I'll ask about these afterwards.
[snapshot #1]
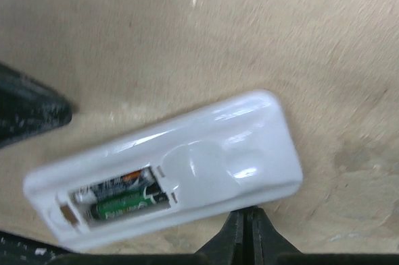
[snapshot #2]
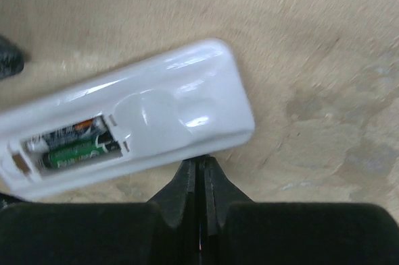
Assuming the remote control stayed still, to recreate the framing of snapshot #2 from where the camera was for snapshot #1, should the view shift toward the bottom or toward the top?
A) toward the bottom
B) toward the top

A

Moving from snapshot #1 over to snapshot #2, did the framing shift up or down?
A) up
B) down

B

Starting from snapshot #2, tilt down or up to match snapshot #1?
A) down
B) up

B

